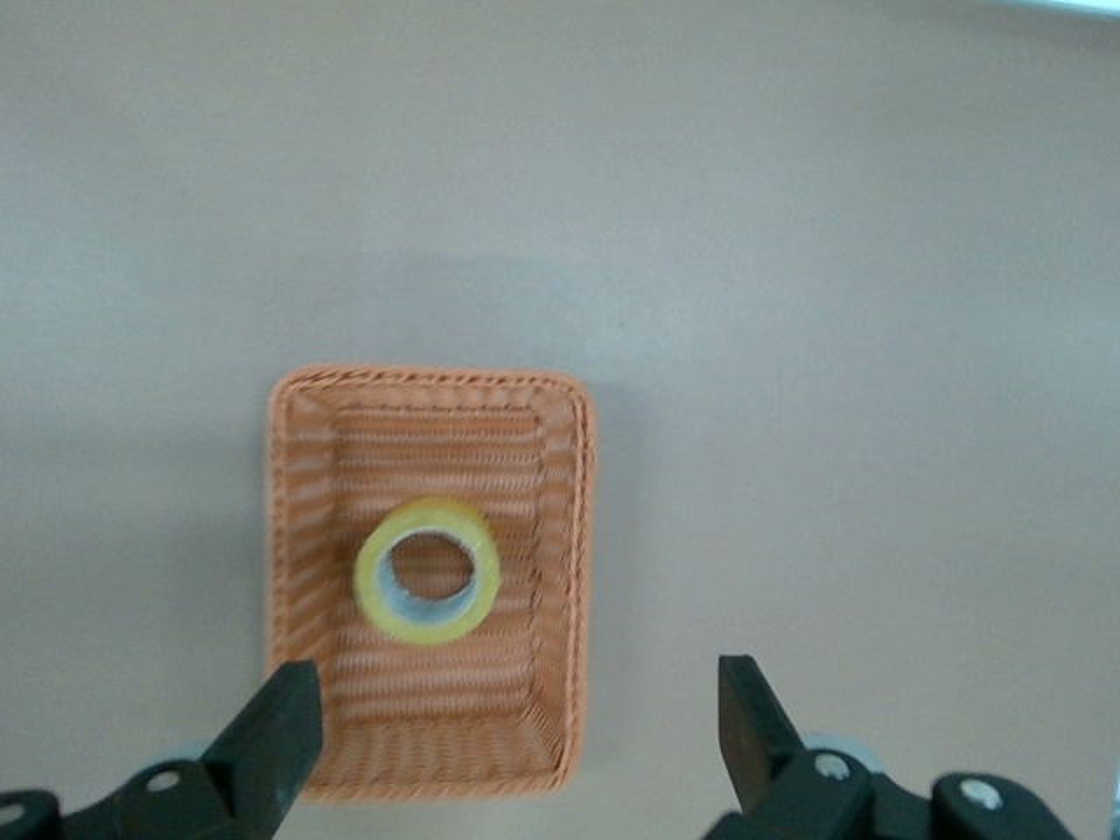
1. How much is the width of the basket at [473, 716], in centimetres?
From the image, the width of the basket at [473, 716] is estimated at 24.5 centimetres.
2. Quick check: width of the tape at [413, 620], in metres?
From the image, the width of the tape at [413, 620] is estimated at 0.111 metres.
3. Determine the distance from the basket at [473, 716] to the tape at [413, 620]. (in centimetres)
The vector from the basket at [473, 716] to the tape at [413, 620] has a length of 12.0 centimetres.
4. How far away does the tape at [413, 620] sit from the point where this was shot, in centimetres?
Relative to the camera, the tape at [413, 620] sits at a depth of 54.1 centimetres.
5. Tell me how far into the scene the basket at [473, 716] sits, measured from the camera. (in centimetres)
The distance from the camera to the basket at [473, 716] is 59.3 centimetres.
